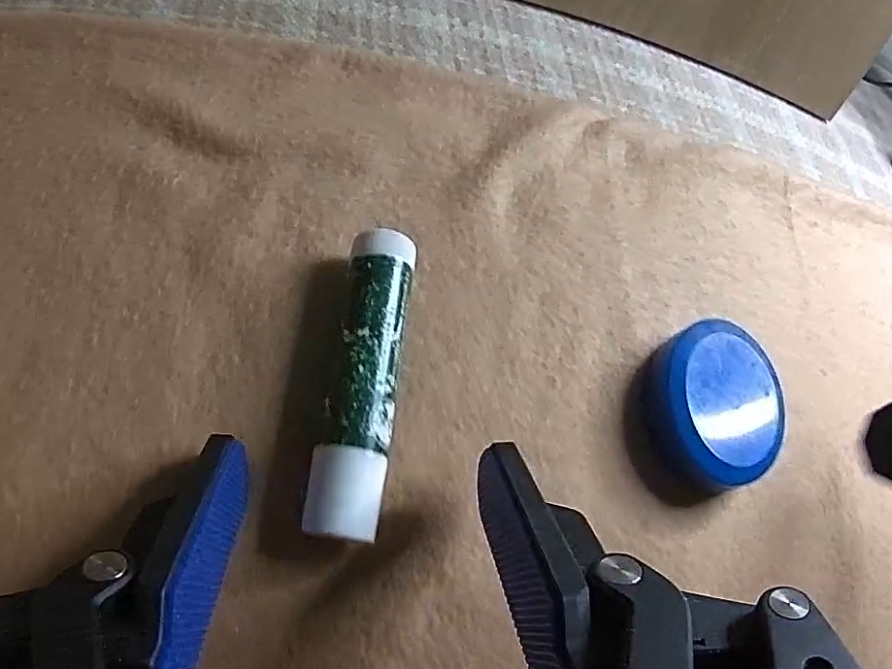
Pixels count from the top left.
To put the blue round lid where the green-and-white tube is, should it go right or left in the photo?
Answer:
left
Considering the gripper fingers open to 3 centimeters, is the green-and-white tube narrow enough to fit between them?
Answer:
yep
